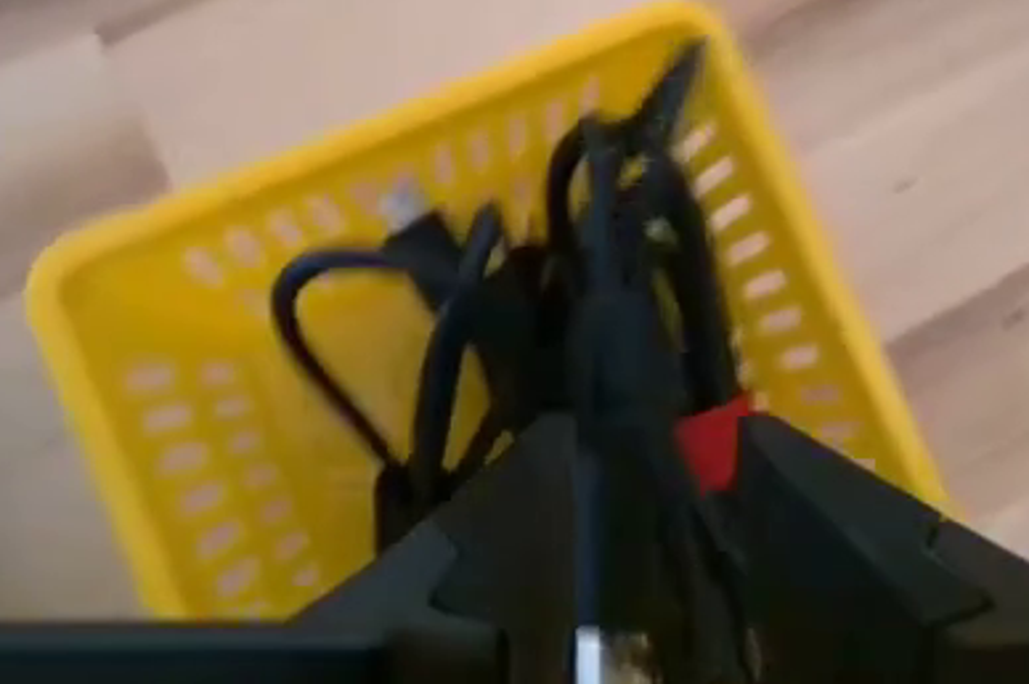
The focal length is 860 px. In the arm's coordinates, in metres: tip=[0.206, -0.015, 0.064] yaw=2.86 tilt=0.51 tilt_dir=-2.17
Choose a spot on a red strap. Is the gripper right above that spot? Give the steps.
Red strap: pixel (712, 428)
Spot straight below the gripper: (637, 452)
Offset right in the image ≈ 0.012 m
Offset up in the image ≈ 0.004 m
Image right, in the arm's axes = (cos(yaw), sin(yaw)) = (cos(2.86), sin(2.86)) = (-0.961, 0.278)
Image up, in the arm's axes = (-sin(yaw), cos(yaw)) = (-0.278, -0.961)
Move = offset right * image right + offset up * image up = 0.012 * (-0.961, 0.278) + 0.004 * (-0.278, -0.961) = (-0.013, -0.001) m
Target = tip + move = (0.206, -0.015) + (-0.013, -0.001) = (0.193, -0.016) m
Distance to move = sqrt((-0.013)^2 + (-0.001)^2) = 0.013 m
Lined up (within 0.02 m)? 0.013 < 0.02, so yes
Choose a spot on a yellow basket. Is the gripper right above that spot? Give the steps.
Yellow basket: pixel (234, 470)
Spot straight below the gripper: (637, 452)
Offset right in the image ≈ -0.064 m
Offset up in the image ≈ -0.004 m
Image right, in the arm's axes = (cos(yaw), sin(yaw)) = (cos(2.86), sin(2.86)) = (-0.961, 0.278)
Image up, in the arm's axes = (-sin(yaw), cos(yaw)) = (-0.278, -0.961)
Move = offset right * image right + offset up * image up = -0.064 * (-0.961, 0.278) + (-0.004) * (-0.278, -0.961) = (0.063, -0.014) m
Target = tip + move = (0.206, -0.015) + (0.063, -0.014) = (0.269, -0.029) m
Distance to move = sqrt(0.063^2 + (-0.014)^2) = 0.065 m
Lined up (within 0.02 m)? 0.065 >= 0.02, so no
